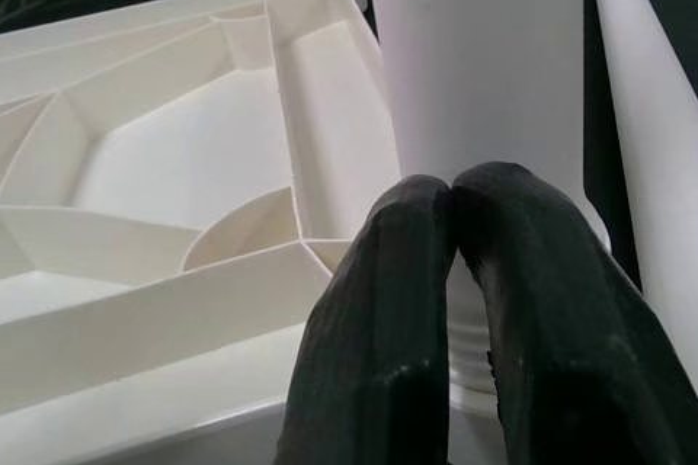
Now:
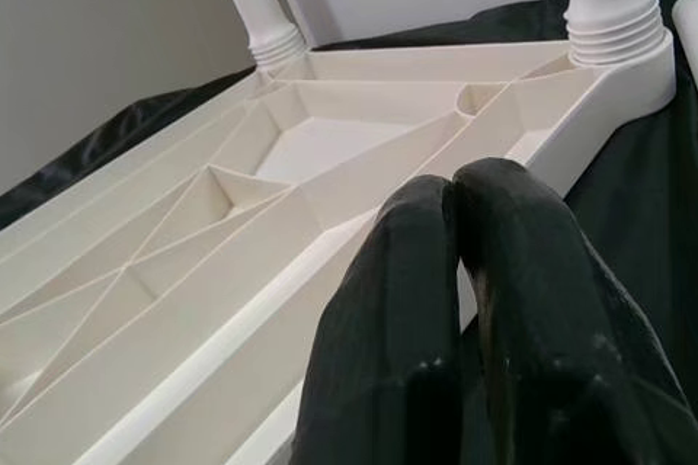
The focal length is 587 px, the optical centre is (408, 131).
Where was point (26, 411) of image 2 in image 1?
out of view
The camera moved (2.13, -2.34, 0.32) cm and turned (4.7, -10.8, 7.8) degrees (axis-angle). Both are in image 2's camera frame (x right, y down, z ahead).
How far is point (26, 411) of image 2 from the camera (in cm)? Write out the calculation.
Match in image 1: out of view, so can't triangulate
Depth by eye ≈ 19.1 cm
